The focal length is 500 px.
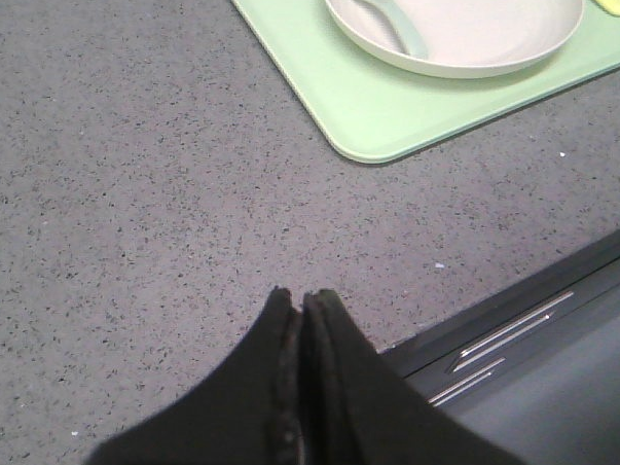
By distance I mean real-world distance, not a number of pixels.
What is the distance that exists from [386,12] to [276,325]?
15.99 inches

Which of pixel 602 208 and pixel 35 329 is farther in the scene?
pixel 602 208

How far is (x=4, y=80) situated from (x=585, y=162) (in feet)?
1.488

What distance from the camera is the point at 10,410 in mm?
273

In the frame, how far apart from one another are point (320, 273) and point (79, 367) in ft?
0.481

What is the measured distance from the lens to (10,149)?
1.204 ft

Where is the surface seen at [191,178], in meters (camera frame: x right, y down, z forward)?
(-0.084, -0.038, 0.355)

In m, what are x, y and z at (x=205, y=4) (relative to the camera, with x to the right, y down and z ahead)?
(-0.097, -0.210, 0.459)

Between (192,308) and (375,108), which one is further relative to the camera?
(375,108)

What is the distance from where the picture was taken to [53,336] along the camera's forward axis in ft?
0.966

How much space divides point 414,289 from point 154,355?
0.158 metres

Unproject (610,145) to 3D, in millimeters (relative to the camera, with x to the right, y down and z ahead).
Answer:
(224, -65, 376)

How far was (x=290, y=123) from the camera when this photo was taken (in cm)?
38.3

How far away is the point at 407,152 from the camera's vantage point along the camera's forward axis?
14.31 inches

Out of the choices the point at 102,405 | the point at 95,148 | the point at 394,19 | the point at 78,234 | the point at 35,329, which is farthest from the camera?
the point at 394,19

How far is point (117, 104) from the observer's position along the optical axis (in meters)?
0.392

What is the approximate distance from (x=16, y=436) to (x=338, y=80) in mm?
319

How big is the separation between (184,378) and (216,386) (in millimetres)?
221

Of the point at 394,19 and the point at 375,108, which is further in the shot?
the point at 394,19

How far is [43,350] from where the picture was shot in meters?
0.291

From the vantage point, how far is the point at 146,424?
66 millimetres

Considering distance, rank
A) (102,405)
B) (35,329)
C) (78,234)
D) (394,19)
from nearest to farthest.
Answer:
(102,405) < (35,329) < (78,234) < (394,19)

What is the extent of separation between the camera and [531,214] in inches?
13.54
